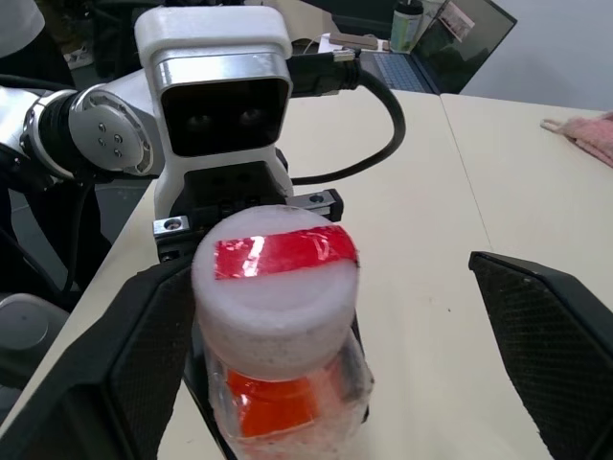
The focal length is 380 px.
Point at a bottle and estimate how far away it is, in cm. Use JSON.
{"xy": [275, 268], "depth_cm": 9.0}
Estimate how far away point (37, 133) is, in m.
0.258
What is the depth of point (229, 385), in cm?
10.4
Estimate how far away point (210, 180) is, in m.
0.145
